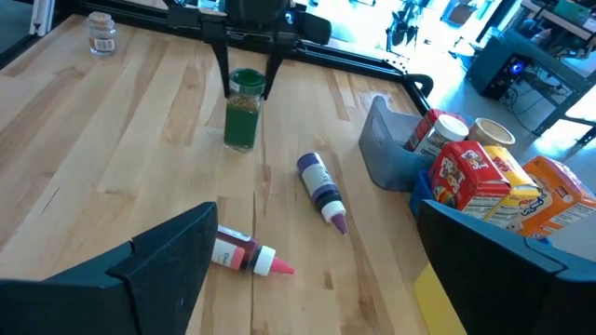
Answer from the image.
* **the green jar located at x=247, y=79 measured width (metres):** 0.041
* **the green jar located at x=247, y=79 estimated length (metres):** 0.111
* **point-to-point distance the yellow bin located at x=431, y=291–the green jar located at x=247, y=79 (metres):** 0.315
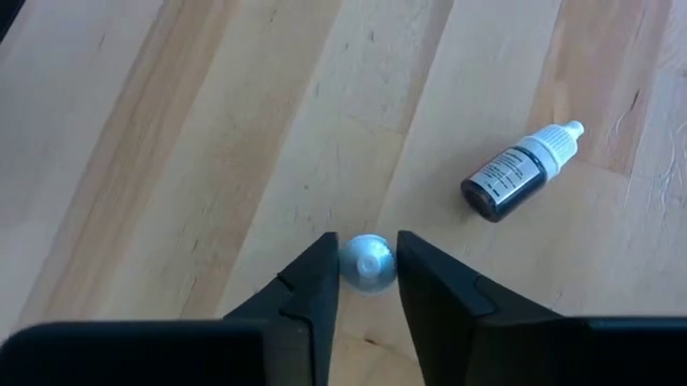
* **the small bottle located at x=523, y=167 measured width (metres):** 0.017
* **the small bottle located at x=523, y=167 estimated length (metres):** 0.051
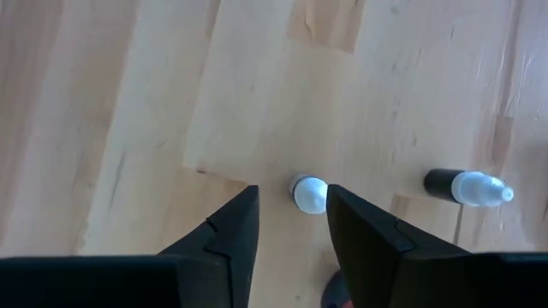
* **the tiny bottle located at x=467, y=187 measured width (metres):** 0.017
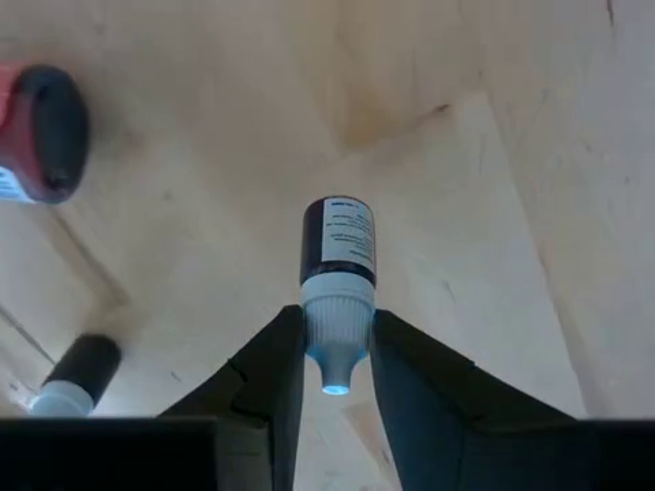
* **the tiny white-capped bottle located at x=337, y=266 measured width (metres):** 0.018
